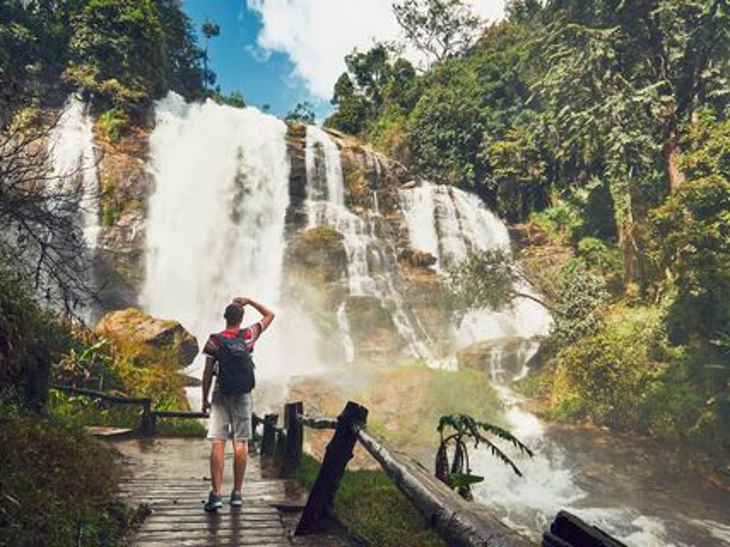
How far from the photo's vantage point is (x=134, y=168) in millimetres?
28097

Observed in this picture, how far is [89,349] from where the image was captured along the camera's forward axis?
13260 mm

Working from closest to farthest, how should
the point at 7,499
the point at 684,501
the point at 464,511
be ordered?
the point at 464,511, the point at 7,499, the point at 684,501

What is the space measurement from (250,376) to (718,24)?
27.2 metres

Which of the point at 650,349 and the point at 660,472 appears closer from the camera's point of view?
the point at 660,472

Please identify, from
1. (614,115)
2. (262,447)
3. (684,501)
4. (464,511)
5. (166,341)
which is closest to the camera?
(464,511)

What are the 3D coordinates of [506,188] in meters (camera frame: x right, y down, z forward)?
(9.29, -5.57, 35.48)

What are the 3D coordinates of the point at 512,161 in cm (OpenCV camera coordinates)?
(948, -726, 3499)

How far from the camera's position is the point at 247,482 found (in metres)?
6.54

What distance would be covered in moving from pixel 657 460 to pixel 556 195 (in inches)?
842

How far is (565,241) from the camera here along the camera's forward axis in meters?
31.7

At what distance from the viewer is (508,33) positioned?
4949cm

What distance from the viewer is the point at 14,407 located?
576cm

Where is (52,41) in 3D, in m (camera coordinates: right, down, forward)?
(-19.16, -14.19, 31.72)

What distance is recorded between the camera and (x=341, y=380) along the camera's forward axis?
1929 cm

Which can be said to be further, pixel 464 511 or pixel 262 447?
pixel 262 447

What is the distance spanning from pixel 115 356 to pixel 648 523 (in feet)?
46.5

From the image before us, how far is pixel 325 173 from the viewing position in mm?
31875

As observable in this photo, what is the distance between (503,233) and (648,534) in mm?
23621

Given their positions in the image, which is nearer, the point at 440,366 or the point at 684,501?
the point at 684,501

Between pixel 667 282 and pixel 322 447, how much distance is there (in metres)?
15.1

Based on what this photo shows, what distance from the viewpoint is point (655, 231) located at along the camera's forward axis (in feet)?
70.5

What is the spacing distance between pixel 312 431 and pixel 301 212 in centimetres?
1565
